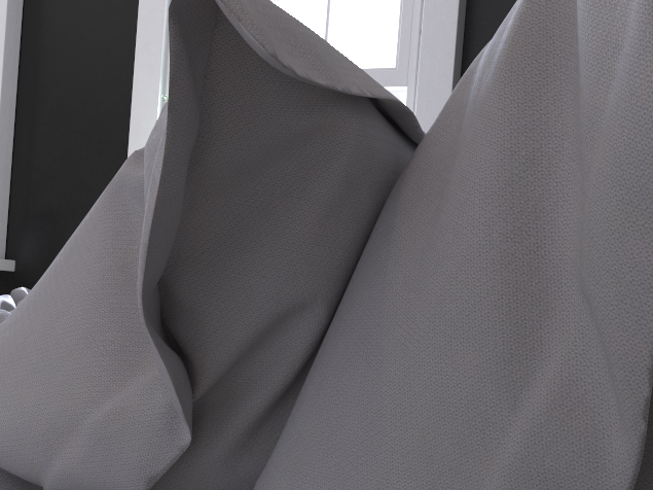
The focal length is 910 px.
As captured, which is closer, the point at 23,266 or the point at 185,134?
the point at 185,134

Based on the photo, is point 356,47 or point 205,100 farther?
point 356,47

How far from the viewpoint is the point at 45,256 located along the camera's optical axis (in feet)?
18.1

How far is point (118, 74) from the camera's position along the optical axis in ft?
17.8

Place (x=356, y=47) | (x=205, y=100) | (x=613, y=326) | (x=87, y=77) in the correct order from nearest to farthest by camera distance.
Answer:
(x=613, y=326)
(x=205, y=100)
(x=356, y=47)
(x=87, y=77)

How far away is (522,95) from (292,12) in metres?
4.56

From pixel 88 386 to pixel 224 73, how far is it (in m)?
0.25

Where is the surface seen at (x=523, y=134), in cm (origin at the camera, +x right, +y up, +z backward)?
(11, 6, -51)

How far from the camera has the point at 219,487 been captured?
66 centimetres

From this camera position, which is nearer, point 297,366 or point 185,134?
point 185,134

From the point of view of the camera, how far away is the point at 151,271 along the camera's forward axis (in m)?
0.56

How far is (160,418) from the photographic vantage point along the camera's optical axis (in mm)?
623

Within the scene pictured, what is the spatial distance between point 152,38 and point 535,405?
4.97 meters

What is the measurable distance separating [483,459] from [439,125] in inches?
9.2

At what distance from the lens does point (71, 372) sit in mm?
668

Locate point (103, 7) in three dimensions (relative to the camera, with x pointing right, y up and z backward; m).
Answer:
(-1.31, 1.38, -5.49)

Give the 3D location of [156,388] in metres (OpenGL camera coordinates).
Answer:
(-0.12, -0.10, -0.64)

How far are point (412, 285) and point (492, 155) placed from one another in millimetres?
90

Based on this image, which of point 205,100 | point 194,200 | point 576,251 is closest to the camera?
point 576,251

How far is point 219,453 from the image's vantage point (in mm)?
647

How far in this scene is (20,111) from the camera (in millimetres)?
5668

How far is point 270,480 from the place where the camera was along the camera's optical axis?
24.0 inches

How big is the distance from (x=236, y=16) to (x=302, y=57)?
0.08m
